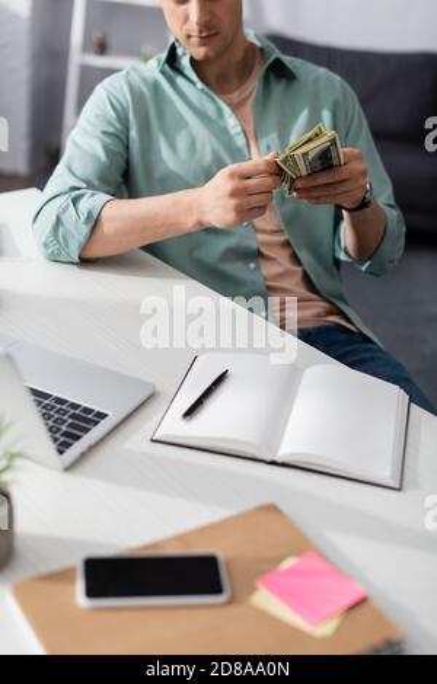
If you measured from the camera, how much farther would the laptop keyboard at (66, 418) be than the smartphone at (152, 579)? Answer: 23cm
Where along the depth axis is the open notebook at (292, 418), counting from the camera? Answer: 156cm
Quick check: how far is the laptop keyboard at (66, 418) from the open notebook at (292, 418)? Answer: 24cm
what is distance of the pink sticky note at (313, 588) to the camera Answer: 132cm
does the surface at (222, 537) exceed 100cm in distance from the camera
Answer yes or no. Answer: yes
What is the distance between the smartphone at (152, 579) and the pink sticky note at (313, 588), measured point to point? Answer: 15cm
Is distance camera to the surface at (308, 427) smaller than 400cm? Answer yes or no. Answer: yes
